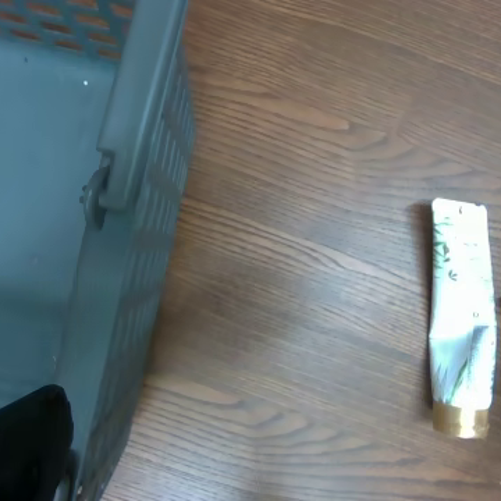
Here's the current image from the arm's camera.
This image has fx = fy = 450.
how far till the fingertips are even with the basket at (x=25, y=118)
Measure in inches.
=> Close to 13.6in.
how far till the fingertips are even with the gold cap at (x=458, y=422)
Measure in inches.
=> Close to 8.5in.
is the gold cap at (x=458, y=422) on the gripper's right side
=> yep
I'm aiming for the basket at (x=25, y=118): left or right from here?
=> Confirmed: left.
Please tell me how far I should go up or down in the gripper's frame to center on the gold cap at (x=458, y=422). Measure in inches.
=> It's 9.2in down in the gripper's frame.
